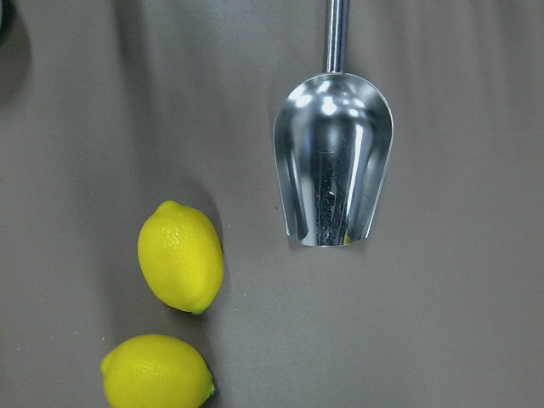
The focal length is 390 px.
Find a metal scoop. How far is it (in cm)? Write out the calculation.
Position in the image: (334, 161)
Edges: (275, 123), (393, 123)
Span in the image = 393 − 275 = 118 px
Real span ≈ 9.5 cm
Depth = focal length × real span ÷ span in the image = 390 × 9.5 ÷ 118 = 31.4 cm
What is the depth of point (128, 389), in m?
0.301
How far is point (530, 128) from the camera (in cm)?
36.3
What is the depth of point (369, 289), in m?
0.365
